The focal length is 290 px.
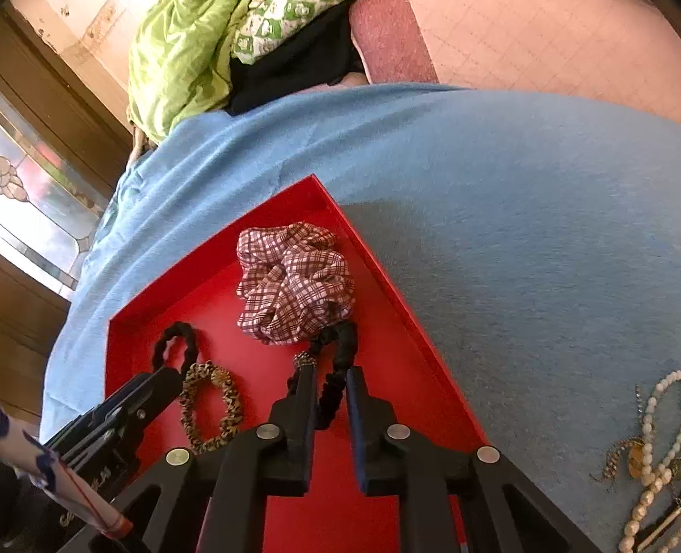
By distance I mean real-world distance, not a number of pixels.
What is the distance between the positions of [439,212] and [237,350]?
0.560 ft

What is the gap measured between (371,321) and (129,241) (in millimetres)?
353

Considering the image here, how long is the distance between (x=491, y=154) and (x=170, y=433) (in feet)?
1.11

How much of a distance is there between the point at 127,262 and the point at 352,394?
359 mm

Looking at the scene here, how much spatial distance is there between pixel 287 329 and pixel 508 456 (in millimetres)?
136

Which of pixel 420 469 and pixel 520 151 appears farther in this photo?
pixel 520 151

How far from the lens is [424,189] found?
212 mm

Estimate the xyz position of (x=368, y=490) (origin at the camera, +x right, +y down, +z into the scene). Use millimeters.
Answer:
(8, 55, 61)

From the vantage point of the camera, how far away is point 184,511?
4.3 cm

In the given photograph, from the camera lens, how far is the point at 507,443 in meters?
0.11

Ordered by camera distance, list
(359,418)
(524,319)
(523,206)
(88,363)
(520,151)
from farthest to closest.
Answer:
(88,363), (520,151), (523,206), (524,319), (359,418)

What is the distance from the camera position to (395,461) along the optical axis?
2.60 inches

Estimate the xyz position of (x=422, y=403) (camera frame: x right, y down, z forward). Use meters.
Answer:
(0.042, 0.063, 0.133)

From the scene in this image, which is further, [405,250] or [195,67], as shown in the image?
[195,67]

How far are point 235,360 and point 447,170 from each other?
0.21 m

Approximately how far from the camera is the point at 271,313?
158 mm

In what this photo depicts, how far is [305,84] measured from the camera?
0.39 metres

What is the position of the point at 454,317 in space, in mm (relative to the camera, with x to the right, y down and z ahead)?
(64, 22, 154)

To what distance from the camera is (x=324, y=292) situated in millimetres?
148

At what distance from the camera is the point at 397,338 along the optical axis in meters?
0.16

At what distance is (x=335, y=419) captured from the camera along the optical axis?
0.467ft

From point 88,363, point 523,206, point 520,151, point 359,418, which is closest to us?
point 359,418

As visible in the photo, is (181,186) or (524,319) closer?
(524,319)
